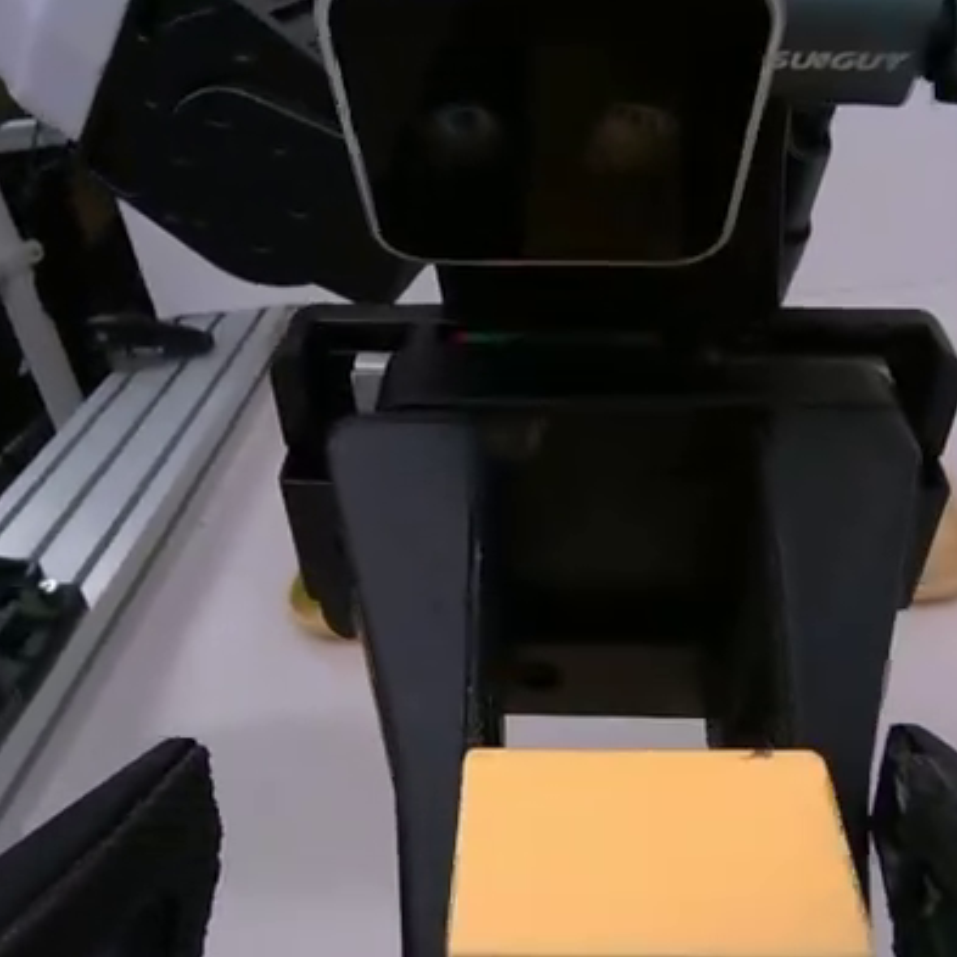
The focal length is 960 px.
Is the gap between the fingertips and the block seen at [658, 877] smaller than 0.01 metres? no
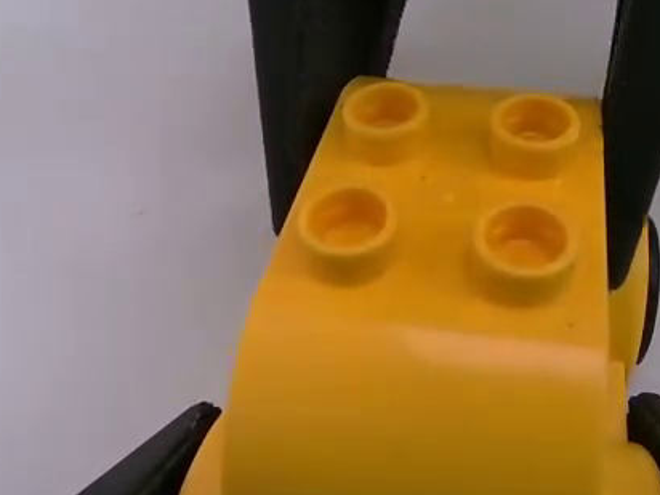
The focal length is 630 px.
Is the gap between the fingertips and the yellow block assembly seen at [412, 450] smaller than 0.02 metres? no
